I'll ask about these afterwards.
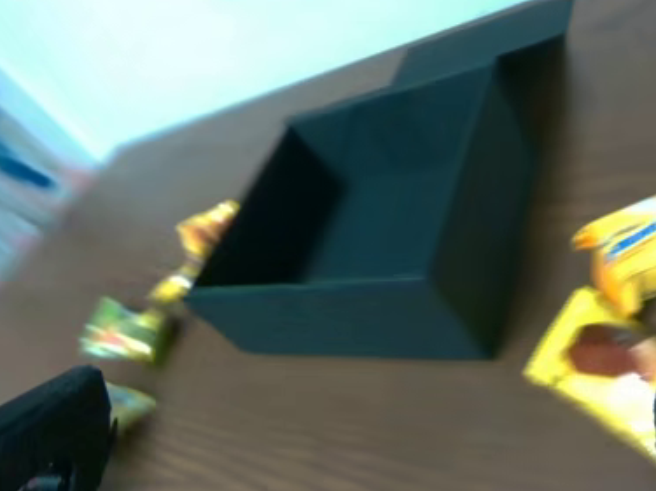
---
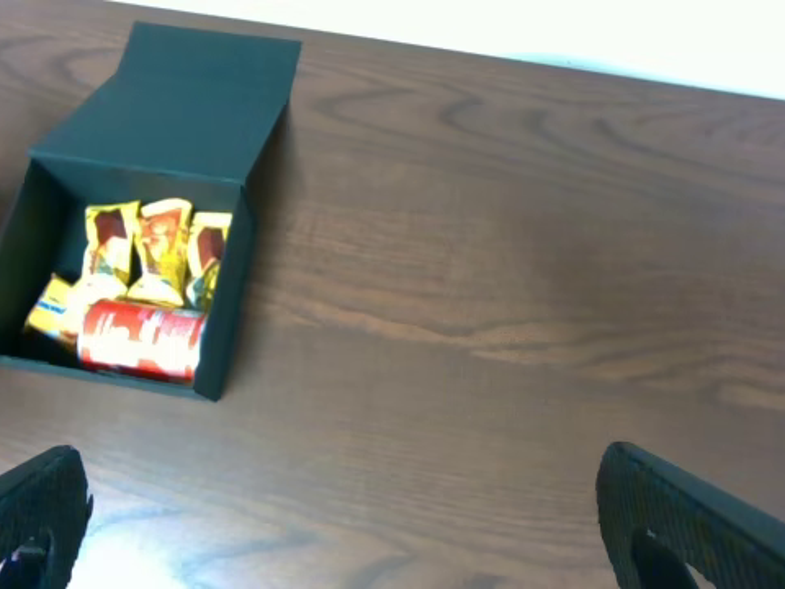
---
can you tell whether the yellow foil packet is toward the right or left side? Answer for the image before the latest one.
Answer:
Right
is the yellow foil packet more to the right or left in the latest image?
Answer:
Left
